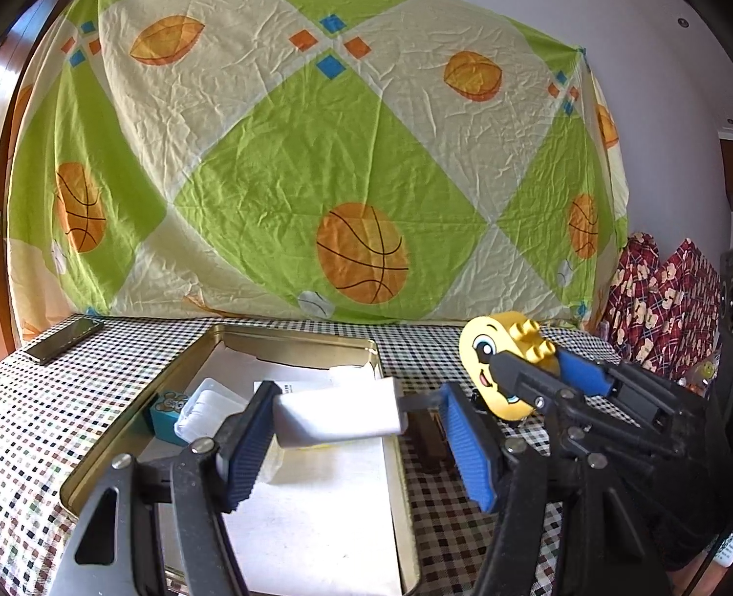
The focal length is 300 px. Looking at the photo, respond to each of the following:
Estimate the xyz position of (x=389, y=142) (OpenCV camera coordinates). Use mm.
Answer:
(37, -246, 428)

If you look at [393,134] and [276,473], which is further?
[393,134]

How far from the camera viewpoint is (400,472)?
15.4cm

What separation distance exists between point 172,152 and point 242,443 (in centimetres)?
45.9

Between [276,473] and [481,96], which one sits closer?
[276,473]

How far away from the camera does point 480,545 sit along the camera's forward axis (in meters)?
0.137

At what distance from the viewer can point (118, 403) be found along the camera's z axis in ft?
0.705

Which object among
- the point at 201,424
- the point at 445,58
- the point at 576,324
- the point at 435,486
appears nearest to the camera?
the point at 201,424

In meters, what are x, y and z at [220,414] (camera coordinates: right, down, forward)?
(-0.105, 0.083, 0.185)

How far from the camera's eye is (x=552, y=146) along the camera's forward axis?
0.503 m

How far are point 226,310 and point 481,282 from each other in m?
0.462

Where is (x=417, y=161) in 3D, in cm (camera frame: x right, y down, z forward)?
(8.4, -22.3, 44.7)

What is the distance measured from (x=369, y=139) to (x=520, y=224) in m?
0.335

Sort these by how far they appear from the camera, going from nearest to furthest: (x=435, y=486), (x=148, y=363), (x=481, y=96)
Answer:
(x=435, y=486) → (x=148, y=363) → (x=481, y=96)

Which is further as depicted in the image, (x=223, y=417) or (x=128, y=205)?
(x=128, y=205)

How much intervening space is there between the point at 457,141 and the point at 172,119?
471mm

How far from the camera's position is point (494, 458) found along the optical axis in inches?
2.67

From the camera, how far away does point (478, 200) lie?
19.38 inches

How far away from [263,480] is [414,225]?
0.418 metres

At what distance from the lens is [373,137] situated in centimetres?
42.0

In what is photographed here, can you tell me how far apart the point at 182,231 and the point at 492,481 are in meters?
0.496

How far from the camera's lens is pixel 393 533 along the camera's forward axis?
14.2 centimetres

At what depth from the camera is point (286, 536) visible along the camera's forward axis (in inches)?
5.24
